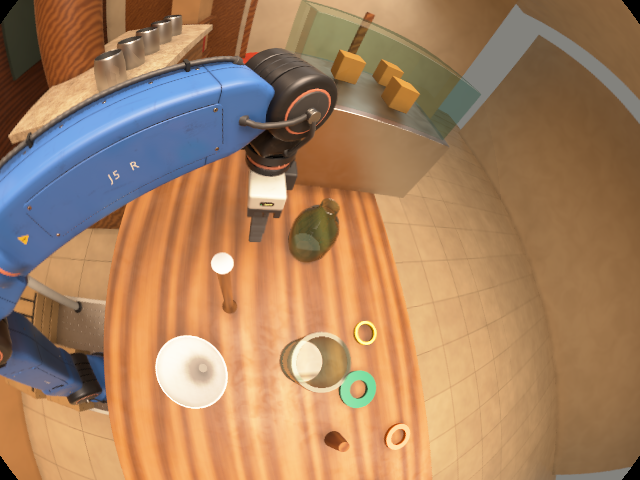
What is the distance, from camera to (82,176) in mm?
96

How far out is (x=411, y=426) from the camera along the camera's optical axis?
0.397 m

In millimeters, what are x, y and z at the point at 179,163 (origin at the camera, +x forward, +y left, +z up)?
(163, 118, 64)

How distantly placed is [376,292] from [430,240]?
169.2cm

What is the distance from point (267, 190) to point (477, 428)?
2406 mm

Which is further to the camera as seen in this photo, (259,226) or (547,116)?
(547,116)

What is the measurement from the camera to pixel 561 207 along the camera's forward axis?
6.970ft

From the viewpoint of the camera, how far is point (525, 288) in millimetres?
2334

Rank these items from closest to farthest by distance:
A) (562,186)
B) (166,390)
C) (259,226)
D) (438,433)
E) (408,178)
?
(166,390) → (259,226) → (408,178) → (438,433) → (562,186)

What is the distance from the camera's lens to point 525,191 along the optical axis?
2.748 metres

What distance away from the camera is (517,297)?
7.083 feet

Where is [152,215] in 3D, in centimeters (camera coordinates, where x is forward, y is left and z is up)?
(44.1, 38.9, 5.7)

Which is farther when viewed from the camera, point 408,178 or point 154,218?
point 408,178

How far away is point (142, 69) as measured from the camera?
61.7 centimetres

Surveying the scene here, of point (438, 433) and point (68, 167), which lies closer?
point (68, 167)

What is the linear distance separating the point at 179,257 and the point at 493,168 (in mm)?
4759

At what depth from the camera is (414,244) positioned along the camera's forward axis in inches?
74.04

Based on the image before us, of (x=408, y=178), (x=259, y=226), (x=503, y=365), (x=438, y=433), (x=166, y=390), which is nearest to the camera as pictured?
(x=166, y=390)

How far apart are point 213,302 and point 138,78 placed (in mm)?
396

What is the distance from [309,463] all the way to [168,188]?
69.4 centimetres

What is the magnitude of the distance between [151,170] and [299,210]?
1.455 feet

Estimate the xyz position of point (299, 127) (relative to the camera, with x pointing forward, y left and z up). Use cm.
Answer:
(21.5, 2.1, 11.3)

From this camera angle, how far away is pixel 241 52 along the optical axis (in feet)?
3.595
